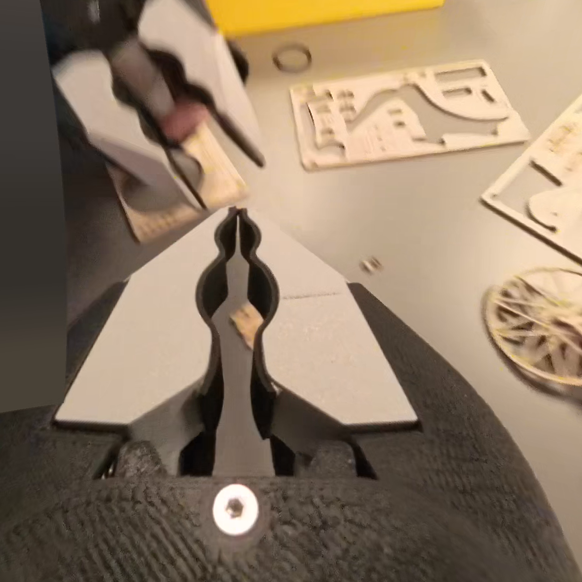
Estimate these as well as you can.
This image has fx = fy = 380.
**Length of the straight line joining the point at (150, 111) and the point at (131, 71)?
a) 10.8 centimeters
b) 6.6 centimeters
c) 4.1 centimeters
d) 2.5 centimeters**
d) 2.5 centimeters

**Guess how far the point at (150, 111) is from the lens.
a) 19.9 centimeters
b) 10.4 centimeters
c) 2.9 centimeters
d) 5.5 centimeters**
a) 19.9 centimeters

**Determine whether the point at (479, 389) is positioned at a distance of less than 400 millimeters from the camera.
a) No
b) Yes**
b) Yes

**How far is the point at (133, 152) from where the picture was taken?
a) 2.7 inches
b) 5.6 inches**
b) 5.6 inches

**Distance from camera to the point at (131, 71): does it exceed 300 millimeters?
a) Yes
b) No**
b) No

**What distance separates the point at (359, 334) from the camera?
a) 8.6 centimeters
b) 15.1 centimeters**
a) 8.6 centimeters

